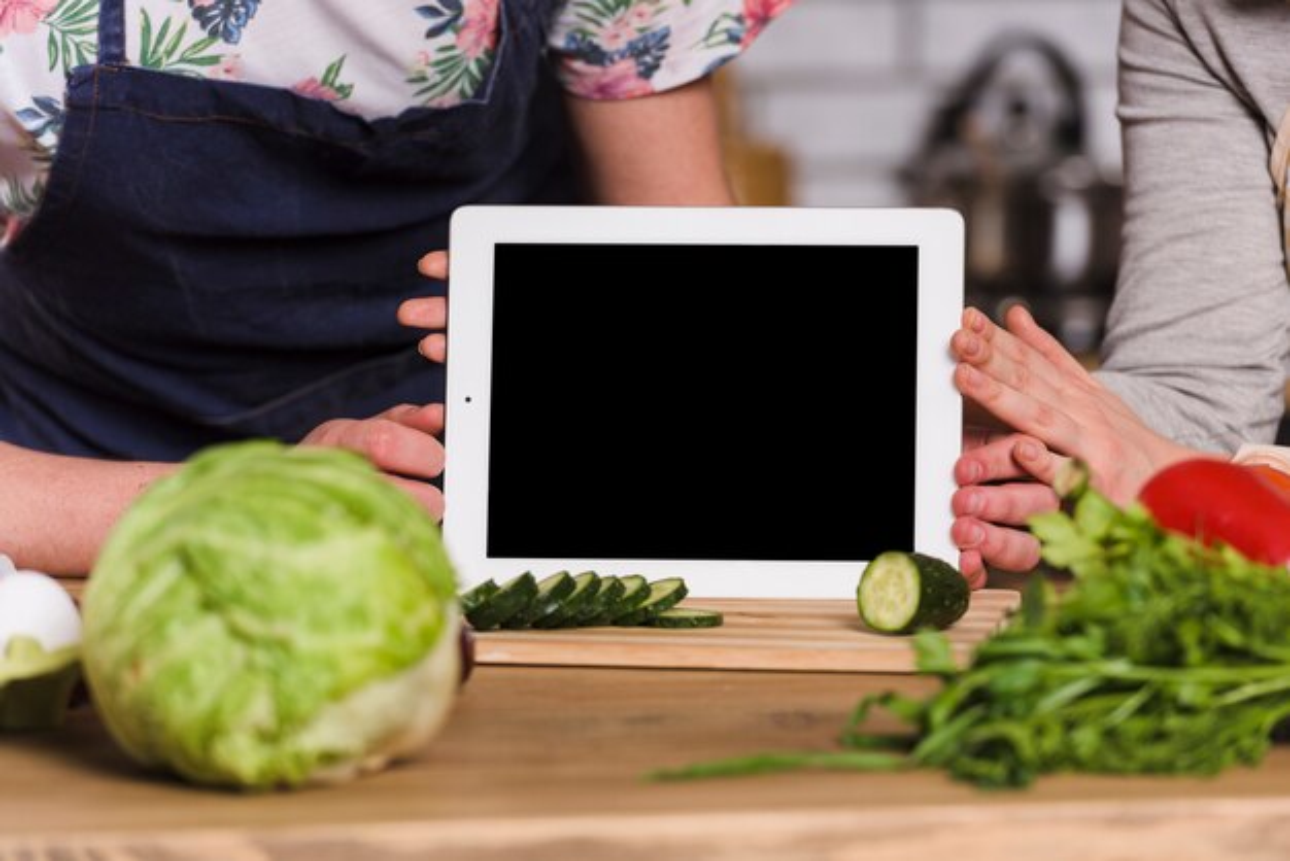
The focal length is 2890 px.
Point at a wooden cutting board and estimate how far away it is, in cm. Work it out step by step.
Pixel: (749, 639)
Edge pixels: (477, 651), (1016, 606)
Size in pixels = √((1016 - 477)² + (651 - 606)²) = 541 px
Real size ≈ 24.5 cm
Depth = focal length · real size / size in pixels = 2890 · 24.5 / 541 = 130.9 cm
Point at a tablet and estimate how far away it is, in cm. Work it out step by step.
Pixel: (699, 392)
Edge pixels: (448, 400), (951, 388)
Size in pixels = √((951 - 448)² + (400 - 388)²) = 503 px
Real size ≈ 25.5 cm
Depth = focal length · real size / size in pixels = 2890 · 25.5 / 503 = 146.5 cm
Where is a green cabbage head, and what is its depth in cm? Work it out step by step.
Pixel: (273, 618)
Edge pixels: (87, 635), (454, 606)
Size in pixels = √((454 - 87)² + (635 - 606)²) = 368 px
Real size ≈ 13.2 cm
Depth = focal length · real size / size in pixels = 2890 · 13.2 / 368 = 103.7 cm
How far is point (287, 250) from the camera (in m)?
1.710
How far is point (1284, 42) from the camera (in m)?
1.698
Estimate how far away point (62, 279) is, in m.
1.708
